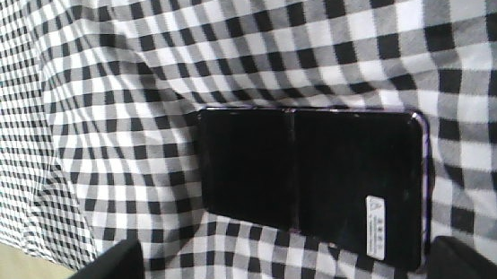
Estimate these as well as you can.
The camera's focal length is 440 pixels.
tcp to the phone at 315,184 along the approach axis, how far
128 millimetres along the approach axis.
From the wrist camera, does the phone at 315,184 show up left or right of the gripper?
Should be right.
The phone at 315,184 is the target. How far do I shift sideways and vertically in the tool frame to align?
Move the gripper 15 millimetres right and 31 millimetres down.
